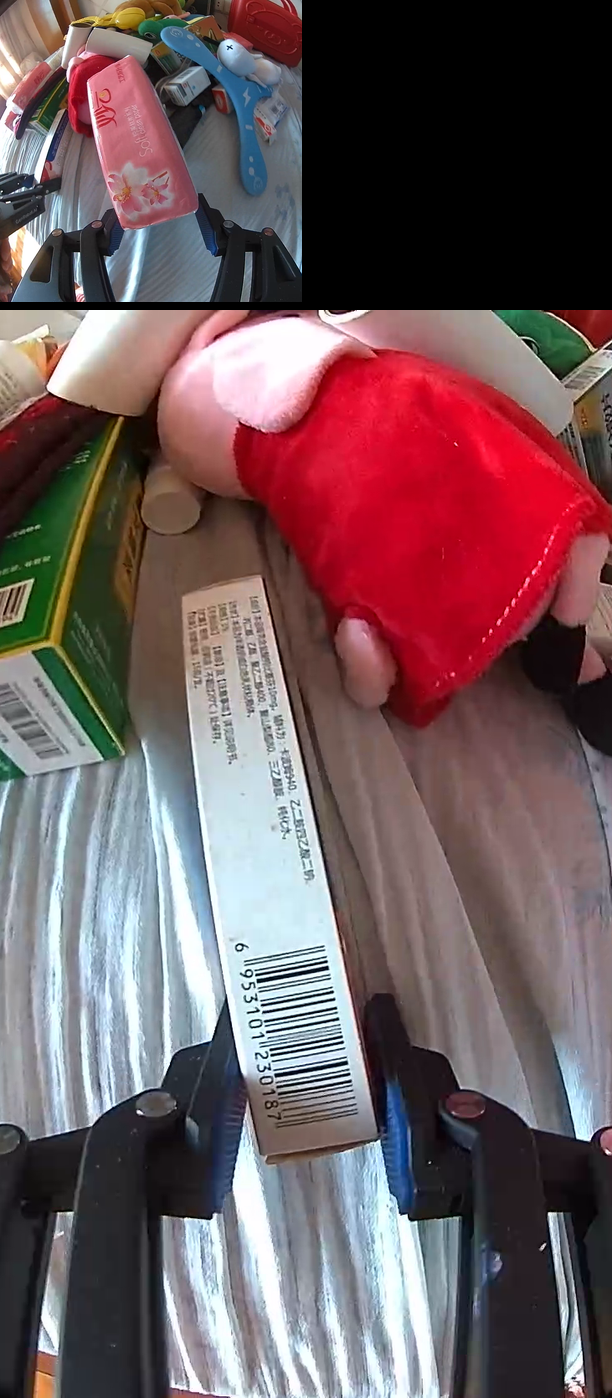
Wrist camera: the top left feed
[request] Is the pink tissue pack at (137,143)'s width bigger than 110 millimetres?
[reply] no
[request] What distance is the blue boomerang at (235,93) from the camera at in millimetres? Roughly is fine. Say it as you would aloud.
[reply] one hundred seventy millimetres
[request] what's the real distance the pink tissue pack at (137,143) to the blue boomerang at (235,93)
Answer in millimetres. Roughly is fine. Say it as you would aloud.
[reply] one hundred seventy-two millimetres
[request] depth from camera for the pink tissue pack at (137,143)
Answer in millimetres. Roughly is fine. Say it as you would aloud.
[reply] seventy-nine millimetres
